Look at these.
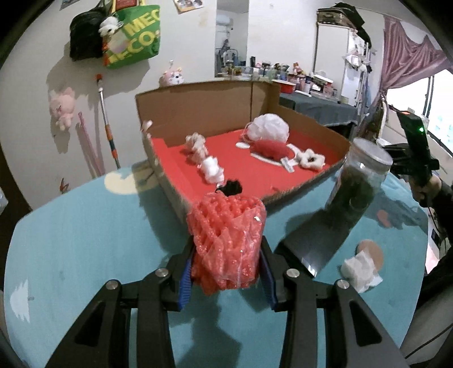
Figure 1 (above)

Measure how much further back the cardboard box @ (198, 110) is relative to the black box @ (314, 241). 218 millimetres
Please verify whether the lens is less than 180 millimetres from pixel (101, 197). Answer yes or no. No
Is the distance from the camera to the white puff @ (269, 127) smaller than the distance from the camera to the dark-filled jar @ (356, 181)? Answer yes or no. No
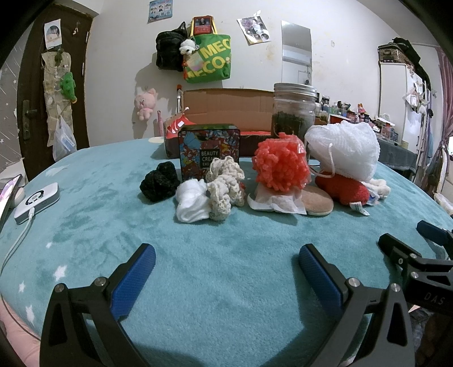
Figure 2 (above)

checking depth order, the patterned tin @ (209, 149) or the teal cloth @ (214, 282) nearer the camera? The teal cloth
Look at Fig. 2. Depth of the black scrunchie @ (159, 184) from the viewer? 153 millimetres
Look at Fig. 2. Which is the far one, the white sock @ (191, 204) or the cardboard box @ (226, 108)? The cardboard box
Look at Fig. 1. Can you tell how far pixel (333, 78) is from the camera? 1297 millimetres
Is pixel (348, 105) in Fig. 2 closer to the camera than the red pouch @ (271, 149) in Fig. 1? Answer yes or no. No
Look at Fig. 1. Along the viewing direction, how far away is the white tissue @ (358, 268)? 151 millimetres
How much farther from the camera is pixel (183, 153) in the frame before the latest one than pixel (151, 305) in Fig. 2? 266 millimetres
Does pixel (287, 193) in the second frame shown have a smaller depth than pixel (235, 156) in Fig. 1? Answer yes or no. Yes
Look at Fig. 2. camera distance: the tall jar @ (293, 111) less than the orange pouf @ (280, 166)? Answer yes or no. No
